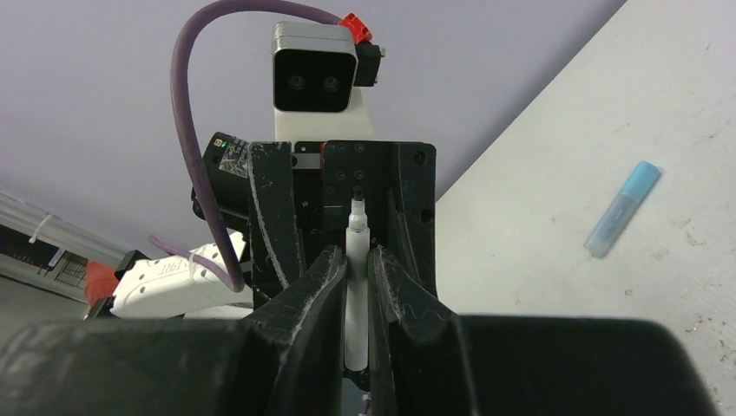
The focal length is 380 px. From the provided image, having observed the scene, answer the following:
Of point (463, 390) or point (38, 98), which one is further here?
point (38, 98)

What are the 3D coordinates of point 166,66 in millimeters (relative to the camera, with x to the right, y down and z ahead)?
(-288, -204, 540)

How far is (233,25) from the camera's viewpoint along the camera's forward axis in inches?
21.28

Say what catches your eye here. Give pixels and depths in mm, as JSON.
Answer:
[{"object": "white pen", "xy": [355, 230], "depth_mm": 144}, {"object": "pen cap", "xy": [640, 181], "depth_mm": 417}, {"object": "table", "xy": [564, 287], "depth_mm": 441}]

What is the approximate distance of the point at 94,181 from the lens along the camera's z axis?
1.977 ft

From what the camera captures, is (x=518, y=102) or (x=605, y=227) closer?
(x=605, y=227)

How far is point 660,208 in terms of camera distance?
40.1cm

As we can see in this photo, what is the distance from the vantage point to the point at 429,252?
0.599ft

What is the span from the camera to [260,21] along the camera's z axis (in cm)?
54.3

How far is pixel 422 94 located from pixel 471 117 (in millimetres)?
106

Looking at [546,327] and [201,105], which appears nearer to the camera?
[546,327]

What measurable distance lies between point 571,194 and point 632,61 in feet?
0.724

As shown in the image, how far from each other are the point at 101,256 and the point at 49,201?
118 millimetres

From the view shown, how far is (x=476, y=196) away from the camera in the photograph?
0.645 metres

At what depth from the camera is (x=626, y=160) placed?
1.514 feet

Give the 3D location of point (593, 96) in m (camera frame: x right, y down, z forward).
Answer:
(0.339, -0.165, 0.554)

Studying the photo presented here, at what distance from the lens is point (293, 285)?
10.0 centimetres

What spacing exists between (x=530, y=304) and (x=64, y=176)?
2.342ft
